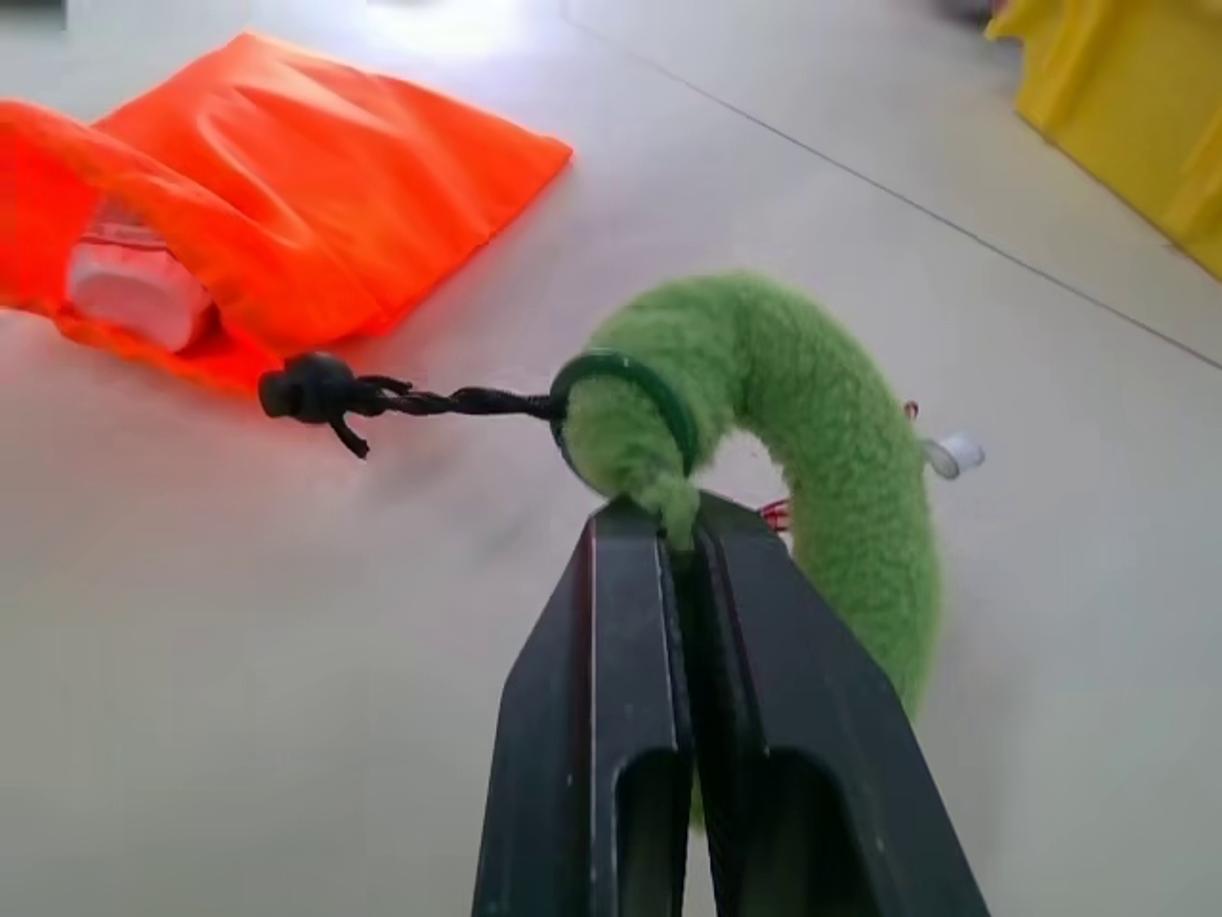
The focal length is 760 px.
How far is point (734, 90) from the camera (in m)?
0.347
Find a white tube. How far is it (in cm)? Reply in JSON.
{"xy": [132, 287], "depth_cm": 20.7}
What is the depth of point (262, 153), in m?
0.245
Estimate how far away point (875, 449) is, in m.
0.103
